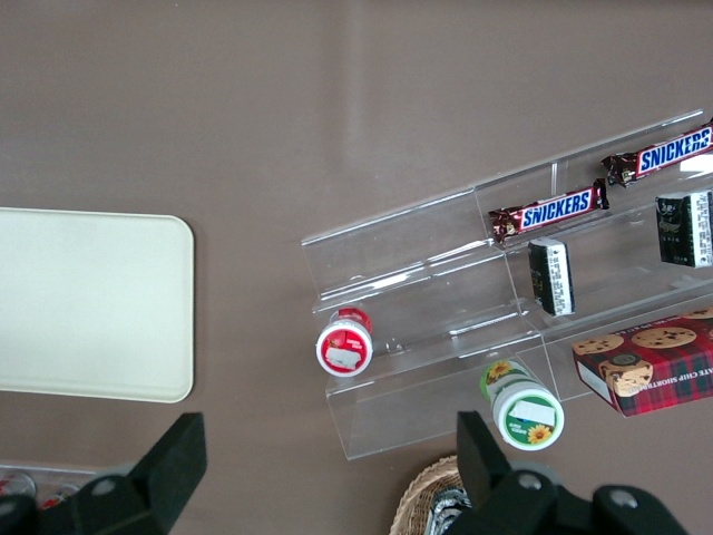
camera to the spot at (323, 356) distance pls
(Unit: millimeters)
Approx. 413 millimeters

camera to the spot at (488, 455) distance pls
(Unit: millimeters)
Approx. 113 millimeters

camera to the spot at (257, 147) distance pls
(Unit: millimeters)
Approx. 575 millimeters

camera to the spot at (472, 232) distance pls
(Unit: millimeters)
Approx. 571 millimeters

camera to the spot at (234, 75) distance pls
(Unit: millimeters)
Approx. 567 millimeters

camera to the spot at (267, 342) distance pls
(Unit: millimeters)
Approx. 605 millimeters

